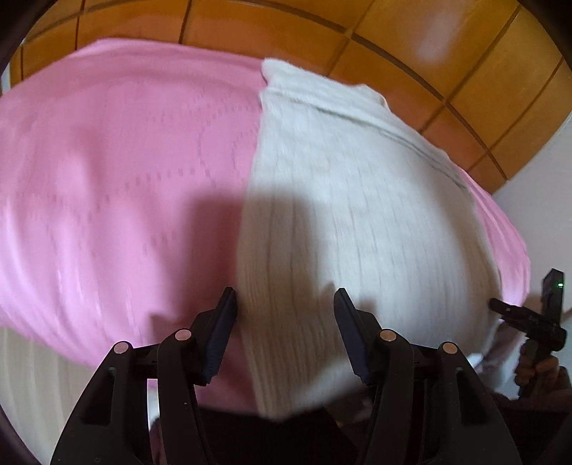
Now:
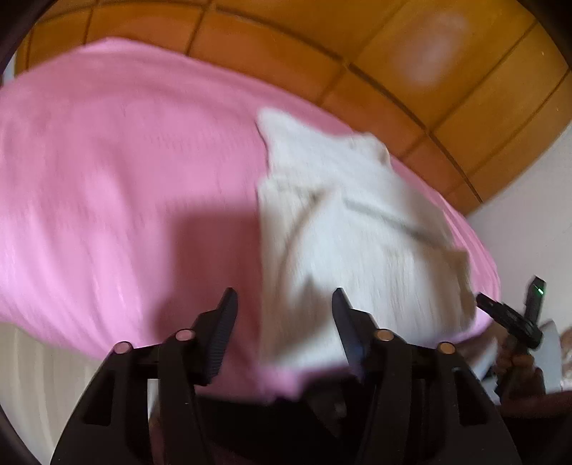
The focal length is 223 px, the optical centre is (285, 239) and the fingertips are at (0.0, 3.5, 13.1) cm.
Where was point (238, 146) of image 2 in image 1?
[228, 111]
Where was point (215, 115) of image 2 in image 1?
[203, 86]
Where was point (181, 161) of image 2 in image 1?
[160, 134]
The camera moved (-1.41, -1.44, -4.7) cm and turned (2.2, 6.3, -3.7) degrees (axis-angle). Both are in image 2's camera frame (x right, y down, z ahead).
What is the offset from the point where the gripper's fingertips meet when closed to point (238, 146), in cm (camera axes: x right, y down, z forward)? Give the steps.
Match in image 1: (228, 111)
Lens distortion: too large to triangulate
Depth by eye ≈ 23.2 cm
Right of the camera ≈ -5.2 cm
Down from the camera ≈ -10.5 cm
Offset = (right, down, depth) − fingertips = (-5.2, -10.5, 23.2) − (0.0, 3.5, 13.1) = (-5.2, -14.0, 10.1) cm
Between the fingers? no
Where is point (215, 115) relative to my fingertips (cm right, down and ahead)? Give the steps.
Match in image 1: (203, 86)
Lens distortion: too large to triangulate
Depth by eye ≈ 24.2 cm
Right of the camera ≈ -9.0 cm
Down from the camera ≈ -15.8 cm
Offset = (right, down, depth) − fingertips = (-9.0, -15.8, 24.2) − (0.0, 3.5, 13.1) = (-9.0, -19.3, 11.1) cm
Between the fingers? no
